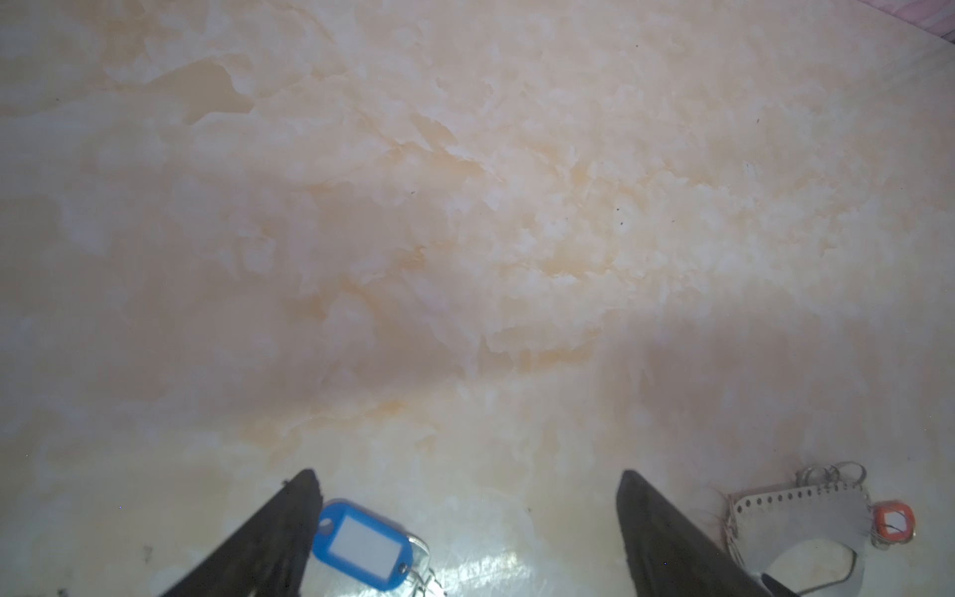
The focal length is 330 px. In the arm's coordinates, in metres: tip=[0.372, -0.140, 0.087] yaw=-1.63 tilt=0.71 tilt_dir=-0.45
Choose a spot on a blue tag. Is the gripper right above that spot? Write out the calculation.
Blue tag: at (359, 544)
Spot straight below the gripper: (412, 436)
Offset right in the image ≈ -0.024 m
Offset up in the image ≈ -0.041 m
Image right, in the arm's axes = (cos(yaw), sin(yaw)) = (cos(-1.63), sin(-1.63)) = (-0.059, -0.998)
Image up, in the arm's axes = (-sin(yaw), cos(yaw)) = (0.998, -0.059)
Move = offset right · image right + offset up · image up = -0.024 · (-0.059, -0.998) + (-0.041) · (0.998, -0.059) = (-0.040, 0.026) m
New position = tip + move = (0.372, -0.140) + (-0.040, 0.026) = (0.332, -0.114) m
Length of the move = √((-0.040)² + 0.026²) = 0.048 m
Lined up (within 0.02 m)? 0.048 ≥ 0.02, so no
